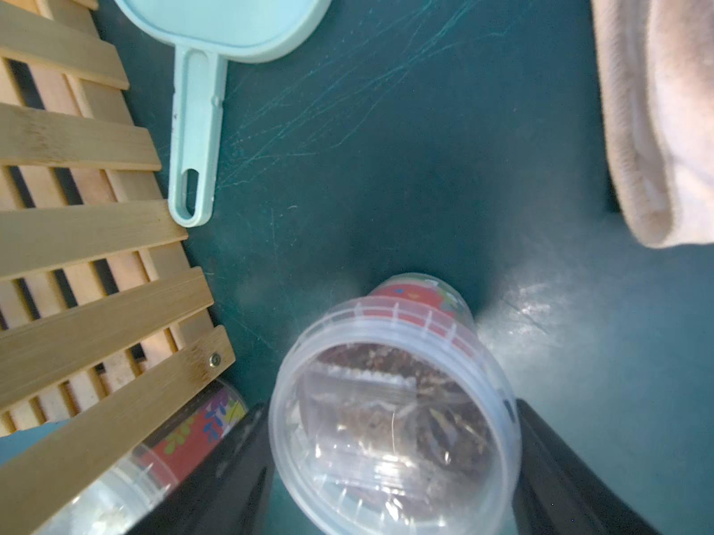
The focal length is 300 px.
From where this photo was taken, how far away is the point at (115, 245), in cm?
13.8
Find the depth of the point at (227, 80). (Unit: cm)
14.7
Is the separation between the point at (498, 209) and the camera under 20 centimeters?
yes
What is the depth value of the point at (158, 302), in cm?
14.8
distance camera the point at (242, 306)
(Unit: cm)
17.3
Give the depth of the point at (87, 362) relative to the camera. (Unit: cm)
12.0
How far into the scene is the point at (468, 253), counting from the camera, in cm?
13.3
